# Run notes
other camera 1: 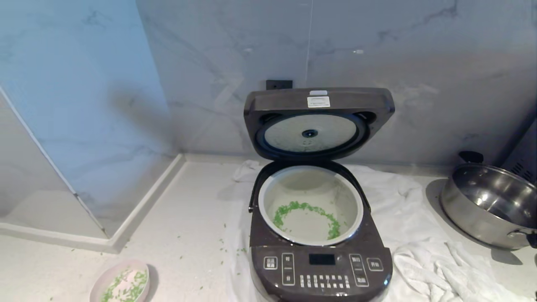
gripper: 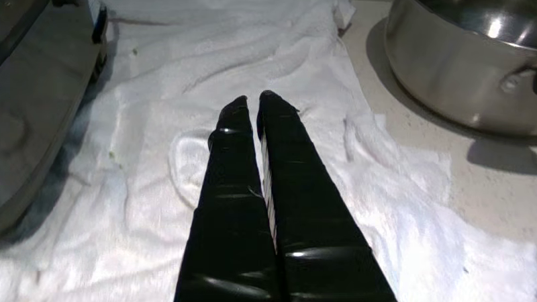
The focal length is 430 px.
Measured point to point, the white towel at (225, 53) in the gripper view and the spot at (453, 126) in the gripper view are 0.24 metres apart.
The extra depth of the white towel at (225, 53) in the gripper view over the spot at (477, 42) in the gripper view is 0.11 metres.
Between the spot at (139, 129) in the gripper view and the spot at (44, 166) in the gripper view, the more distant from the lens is the spot at (139, 129) in the gripper view.
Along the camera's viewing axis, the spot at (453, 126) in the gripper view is 0.43 metres out.
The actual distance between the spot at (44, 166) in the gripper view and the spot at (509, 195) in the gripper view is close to 0.37 metres.
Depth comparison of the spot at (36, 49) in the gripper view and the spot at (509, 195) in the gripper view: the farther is the spot at (509, 195) in the gripper view.
